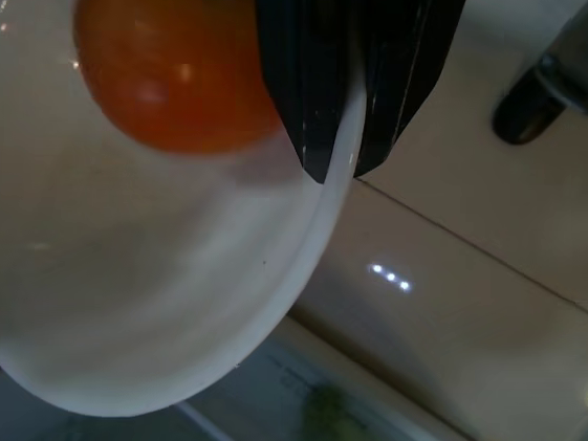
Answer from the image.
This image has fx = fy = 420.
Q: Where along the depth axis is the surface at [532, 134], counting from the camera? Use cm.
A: 52 centimeters, roughly.
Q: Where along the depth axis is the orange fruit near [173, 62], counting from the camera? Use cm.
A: Estimated at 9 centimeters.
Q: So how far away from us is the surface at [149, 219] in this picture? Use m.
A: Roughly 0.15 meters.
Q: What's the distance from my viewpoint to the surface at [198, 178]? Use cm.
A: Estimated at 14 centimeters.
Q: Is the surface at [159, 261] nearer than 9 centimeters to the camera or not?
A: no
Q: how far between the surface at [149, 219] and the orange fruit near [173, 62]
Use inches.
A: Around 3 inches.
